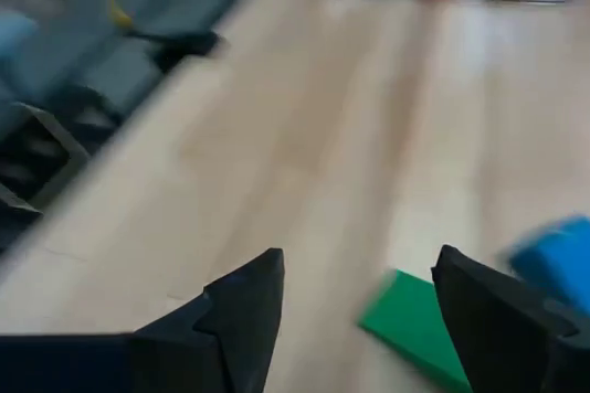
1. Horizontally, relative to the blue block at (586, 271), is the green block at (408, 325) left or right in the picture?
Left.
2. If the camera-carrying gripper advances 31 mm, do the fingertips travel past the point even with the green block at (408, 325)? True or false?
True.
